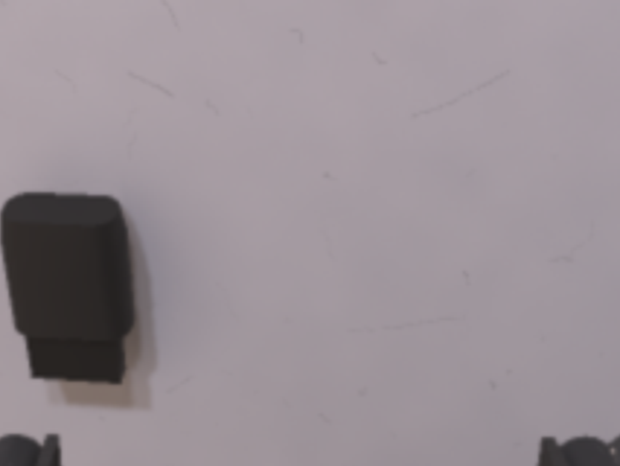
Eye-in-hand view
Can you measure the point at (359, 158) to the plug at (68, 283)? A rough figure will do.
Roughly 6 centimeters
How far into the scene is the plug at (68, 283), counting from the camera? A rough figure will do.
Roughly 19 centimeters
The point at (211, 423) nearer to the lens than the point at (82, 13)?
No
I'd like the distance from the camera to the point at (193, 126). A rough figure will do.
Roughly 18 centimeters
Does the point at (257, 251) lie beyond 10 centimeters of the camera?
Yes
what depth is the point at (359, 158) at
A rough figure will do.
Roughly 18 centimeters
